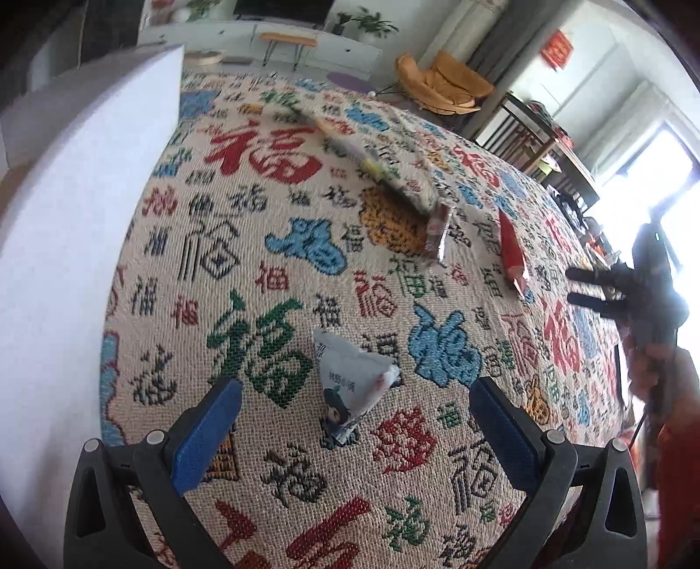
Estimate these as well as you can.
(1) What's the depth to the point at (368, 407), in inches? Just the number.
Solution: 5.1
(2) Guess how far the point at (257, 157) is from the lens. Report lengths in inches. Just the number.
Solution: 8.7
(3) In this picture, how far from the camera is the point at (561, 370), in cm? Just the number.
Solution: 26.2
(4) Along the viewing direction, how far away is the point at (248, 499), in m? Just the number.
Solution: 0.107
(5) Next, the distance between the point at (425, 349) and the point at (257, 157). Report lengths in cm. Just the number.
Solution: 22.9
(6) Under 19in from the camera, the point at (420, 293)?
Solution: Yes.
